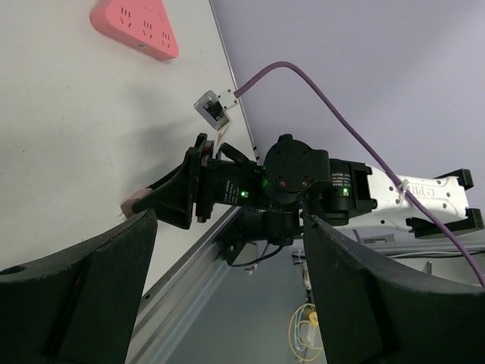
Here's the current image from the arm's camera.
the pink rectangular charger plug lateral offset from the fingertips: 15.1 cm to the left.
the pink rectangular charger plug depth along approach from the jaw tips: 37.1 cm.
